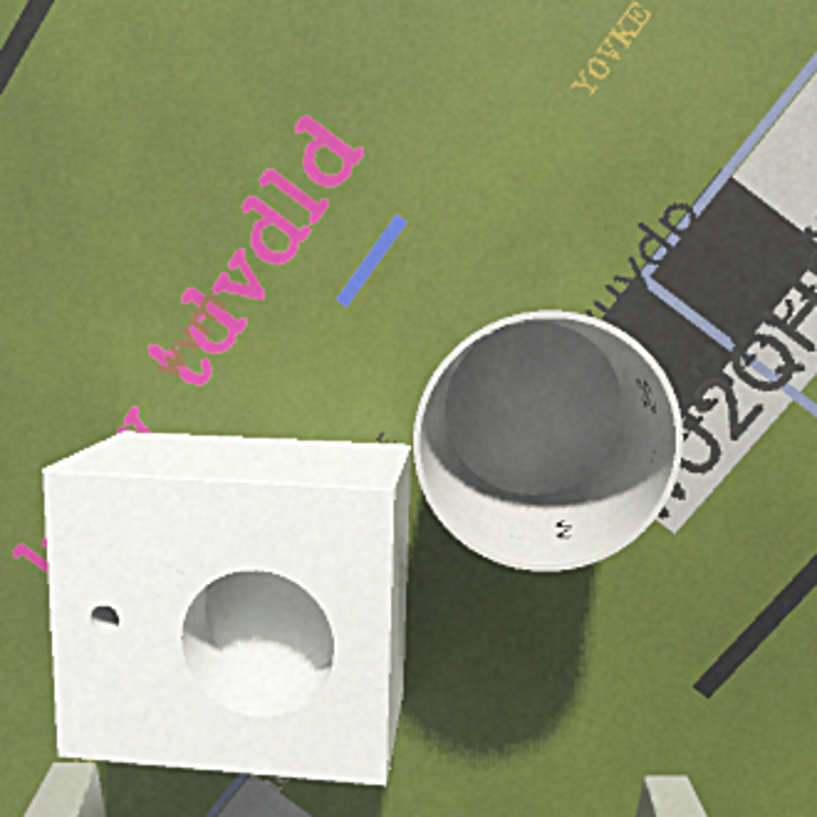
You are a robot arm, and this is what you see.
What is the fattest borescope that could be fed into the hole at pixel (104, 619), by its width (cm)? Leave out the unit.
0.6
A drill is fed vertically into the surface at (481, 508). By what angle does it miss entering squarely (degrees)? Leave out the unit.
85
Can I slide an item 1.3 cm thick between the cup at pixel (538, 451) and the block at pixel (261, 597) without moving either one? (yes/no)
No
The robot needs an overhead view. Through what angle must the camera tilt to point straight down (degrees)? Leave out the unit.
10
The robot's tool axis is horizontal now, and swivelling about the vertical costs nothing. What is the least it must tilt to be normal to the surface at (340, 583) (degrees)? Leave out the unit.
90
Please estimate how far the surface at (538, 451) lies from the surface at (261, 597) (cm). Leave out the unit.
6.6
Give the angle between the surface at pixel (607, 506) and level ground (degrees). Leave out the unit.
85
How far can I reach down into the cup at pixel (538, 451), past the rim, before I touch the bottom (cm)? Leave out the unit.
3.8
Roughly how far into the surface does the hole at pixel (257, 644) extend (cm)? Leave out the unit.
1.6
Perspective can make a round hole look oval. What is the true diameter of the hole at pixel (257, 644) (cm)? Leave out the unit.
3.0
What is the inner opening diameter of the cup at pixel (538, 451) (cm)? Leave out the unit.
4.3
